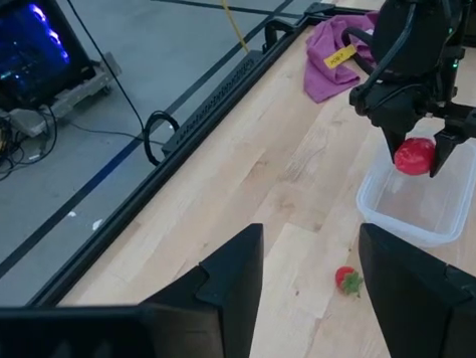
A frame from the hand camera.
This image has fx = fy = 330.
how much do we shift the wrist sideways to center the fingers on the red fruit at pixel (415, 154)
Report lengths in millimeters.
Right: 142 millimeters.
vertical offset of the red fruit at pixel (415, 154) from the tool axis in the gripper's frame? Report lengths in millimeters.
Down: 42 millimeters.
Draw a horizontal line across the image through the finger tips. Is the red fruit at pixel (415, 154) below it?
No.
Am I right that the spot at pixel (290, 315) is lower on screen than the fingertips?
Yes.
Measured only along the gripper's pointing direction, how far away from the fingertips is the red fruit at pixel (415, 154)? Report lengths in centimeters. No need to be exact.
Approx. 27 centimeters.
